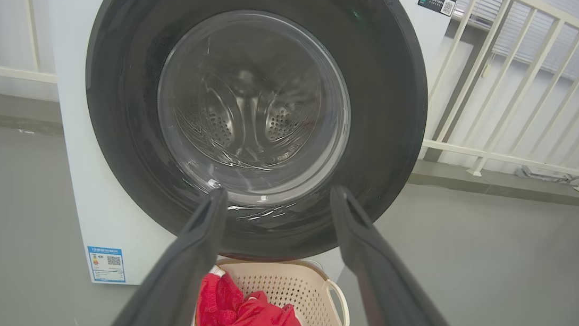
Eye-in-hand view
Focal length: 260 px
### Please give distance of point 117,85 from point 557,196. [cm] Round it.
270cm

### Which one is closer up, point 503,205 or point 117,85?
Point 117,85

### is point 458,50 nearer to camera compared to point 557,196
Yes

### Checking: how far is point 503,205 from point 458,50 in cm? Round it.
100cm

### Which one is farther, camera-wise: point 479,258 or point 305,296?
Point 479,258

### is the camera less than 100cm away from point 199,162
Yes

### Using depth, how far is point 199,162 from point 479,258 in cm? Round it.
117cm

